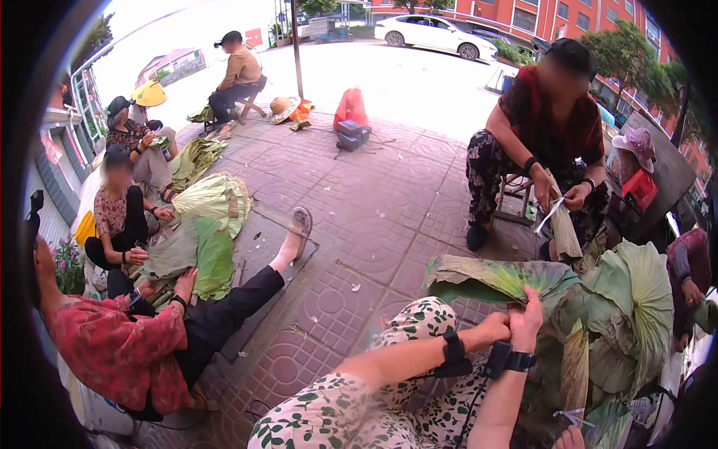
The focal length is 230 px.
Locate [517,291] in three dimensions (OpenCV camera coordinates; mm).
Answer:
(290, 115, 399)

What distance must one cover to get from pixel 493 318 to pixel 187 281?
35.93 inches

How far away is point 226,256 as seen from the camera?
70.6 cm

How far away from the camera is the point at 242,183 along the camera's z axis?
47.65 inches

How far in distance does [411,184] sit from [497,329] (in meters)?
1.043

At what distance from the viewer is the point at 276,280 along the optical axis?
2.583ft

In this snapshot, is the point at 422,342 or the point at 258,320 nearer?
the point at 422,342

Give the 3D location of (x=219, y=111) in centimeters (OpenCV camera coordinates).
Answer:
(-163.7, -129.0, 173.2)

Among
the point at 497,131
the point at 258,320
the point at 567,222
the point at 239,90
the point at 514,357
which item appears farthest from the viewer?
the point at 239,90

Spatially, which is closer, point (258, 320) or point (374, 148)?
point (258, 320)

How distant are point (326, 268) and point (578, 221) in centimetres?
116.4

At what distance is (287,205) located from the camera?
44.88 inches

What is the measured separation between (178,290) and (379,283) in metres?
0.751

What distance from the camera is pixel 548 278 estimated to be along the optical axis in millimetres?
428

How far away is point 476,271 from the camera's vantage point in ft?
1.556

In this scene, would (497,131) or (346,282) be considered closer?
(497,131)

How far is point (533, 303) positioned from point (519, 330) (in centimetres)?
6.1

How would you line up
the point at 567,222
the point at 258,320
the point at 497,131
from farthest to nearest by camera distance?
the point at 258,320 → the point at 497,131 → the point at 567,222

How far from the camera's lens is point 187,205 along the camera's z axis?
34.19 inches

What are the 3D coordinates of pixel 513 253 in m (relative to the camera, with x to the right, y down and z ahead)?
(0.703, 0.095, 1.031)

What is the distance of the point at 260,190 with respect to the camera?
3.999ft

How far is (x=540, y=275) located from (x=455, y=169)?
1.142 meters

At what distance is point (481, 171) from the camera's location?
775 millimetres
